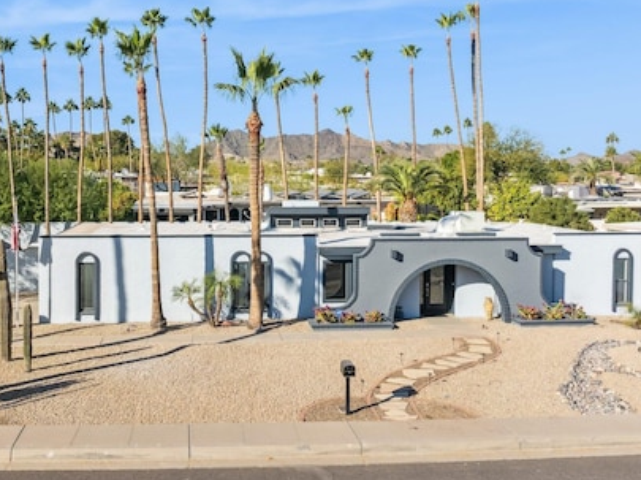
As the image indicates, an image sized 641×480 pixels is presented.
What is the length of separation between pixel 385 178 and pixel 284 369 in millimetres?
20463

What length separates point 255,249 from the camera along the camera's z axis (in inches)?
856

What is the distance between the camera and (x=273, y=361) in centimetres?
1830

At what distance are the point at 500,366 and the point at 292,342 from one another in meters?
5.57

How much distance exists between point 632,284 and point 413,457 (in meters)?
16.0

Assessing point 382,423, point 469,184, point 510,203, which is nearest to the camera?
point 382,423

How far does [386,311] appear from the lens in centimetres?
2323

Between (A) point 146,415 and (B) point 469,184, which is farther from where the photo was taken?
(B) point 469,184

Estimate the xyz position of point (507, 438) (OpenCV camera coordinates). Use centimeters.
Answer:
(327, 348, 1335)

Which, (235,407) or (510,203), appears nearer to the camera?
(235,407)

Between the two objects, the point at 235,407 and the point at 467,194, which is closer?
the point at 235,407

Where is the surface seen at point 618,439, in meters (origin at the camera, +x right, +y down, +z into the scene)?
(5.26, 3.52, 13.58)

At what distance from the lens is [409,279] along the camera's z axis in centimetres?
2332

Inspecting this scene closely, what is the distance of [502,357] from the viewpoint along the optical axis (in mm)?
19290

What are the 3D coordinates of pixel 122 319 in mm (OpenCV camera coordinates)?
(-6318, 2527, 22909)

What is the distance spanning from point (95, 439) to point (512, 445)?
727 centimetres

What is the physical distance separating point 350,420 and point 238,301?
9917mm

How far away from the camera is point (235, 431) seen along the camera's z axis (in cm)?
1331

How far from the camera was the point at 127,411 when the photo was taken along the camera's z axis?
14.2m

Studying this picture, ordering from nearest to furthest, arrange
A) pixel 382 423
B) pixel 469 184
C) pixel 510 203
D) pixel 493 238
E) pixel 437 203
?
pixel 382 423, pixel 493 238, pixel 510 203, pixel 437 203, pixel 469 184

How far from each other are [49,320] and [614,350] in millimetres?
16497

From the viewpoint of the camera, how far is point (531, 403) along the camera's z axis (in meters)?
15.5

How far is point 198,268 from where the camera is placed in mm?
23260
